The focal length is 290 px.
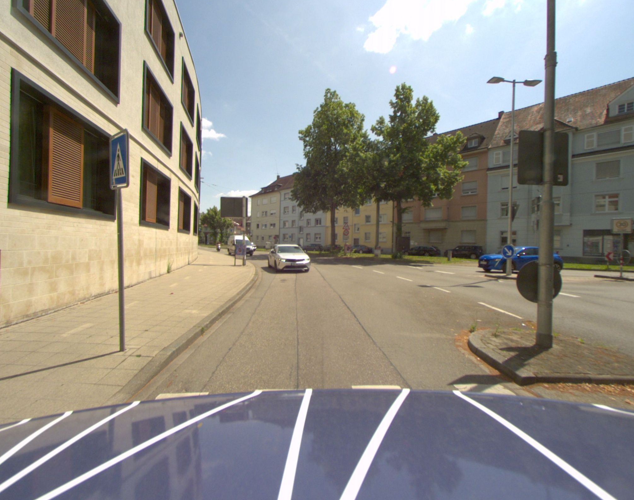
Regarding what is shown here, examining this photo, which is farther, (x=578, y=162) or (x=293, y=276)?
(x=578, y=162)

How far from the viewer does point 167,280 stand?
10572 millimetres

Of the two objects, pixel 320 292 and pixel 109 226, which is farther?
pixel 320 292

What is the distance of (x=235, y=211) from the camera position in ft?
56.0

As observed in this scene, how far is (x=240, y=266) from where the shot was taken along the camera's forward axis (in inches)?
689

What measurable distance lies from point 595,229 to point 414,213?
751 inches

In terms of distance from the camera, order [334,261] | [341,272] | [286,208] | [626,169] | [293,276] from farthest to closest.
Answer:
1. [286,208]
2. [626,169]
3. [334,261]
4. [341,272]
5. [293,276]

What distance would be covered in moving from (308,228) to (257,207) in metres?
20.7

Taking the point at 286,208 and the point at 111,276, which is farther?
the point at 286,208

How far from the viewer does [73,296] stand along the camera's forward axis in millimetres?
5817

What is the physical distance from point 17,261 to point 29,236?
458mm

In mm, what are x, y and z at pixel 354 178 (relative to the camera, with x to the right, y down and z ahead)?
(3417, -6619, 26676)

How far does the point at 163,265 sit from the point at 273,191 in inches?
2286

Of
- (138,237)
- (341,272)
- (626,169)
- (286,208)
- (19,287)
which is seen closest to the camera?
(19,287)

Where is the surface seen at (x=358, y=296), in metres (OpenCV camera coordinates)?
(1.20, 1.34, 8.44)

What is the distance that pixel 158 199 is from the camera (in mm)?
11182

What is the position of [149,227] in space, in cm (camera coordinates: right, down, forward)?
(-558, -74, 941)

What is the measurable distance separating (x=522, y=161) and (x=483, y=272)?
1322cm

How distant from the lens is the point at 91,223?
20.8 ft

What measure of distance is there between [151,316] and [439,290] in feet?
27.6

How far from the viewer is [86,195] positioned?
22.8 ft

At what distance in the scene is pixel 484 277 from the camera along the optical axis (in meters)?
13.0

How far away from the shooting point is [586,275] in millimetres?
14679
